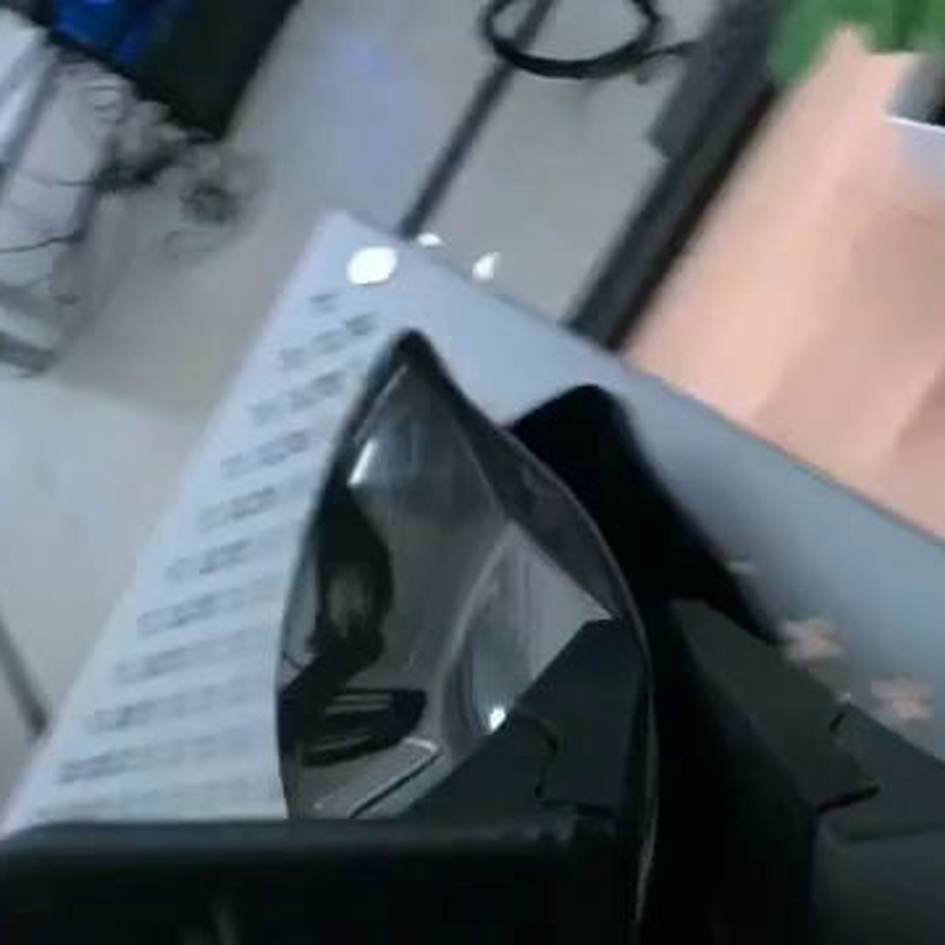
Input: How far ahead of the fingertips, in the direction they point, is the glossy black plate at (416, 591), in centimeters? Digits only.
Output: 2.5
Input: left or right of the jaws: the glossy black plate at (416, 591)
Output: left
